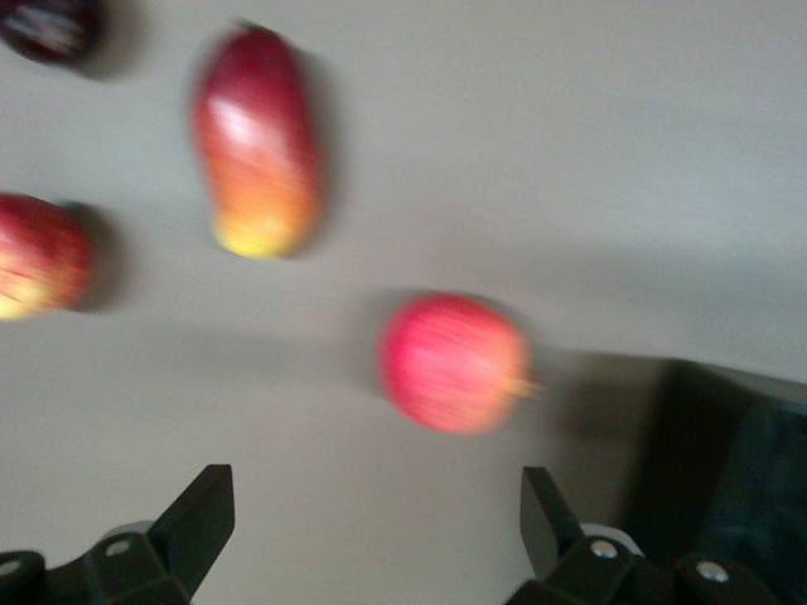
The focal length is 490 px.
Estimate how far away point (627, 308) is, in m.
0.304
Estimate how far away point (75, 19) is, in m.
0.265
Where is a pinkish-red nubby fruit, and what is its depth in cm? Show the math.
Position in the image: (452, 362)
Endpoints: (405, 412), (502, 315)
Size in the image = sqrt((502 - 405)^2 + (412 - 315)^2) = 137 px
Actual size: about 7.5 cm
Depth = focal length * actual size / size in the image = 490 * 7.5 / 137 = 26.8 cm
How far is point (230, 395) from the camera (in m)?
0.334
